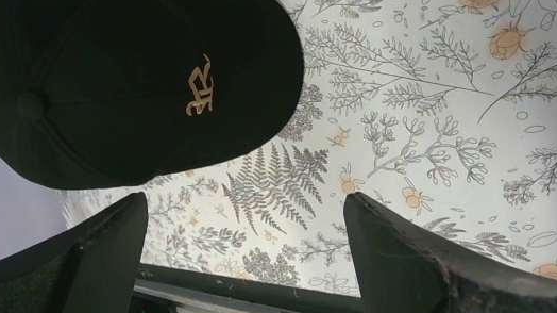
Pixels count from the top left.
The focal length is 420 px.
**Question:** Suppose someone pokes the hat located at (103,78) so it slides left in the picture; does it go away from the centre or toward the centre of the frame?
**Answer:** away from the centre

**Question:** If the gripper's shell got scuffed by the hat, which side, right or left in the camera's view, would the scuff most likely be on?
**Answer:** left

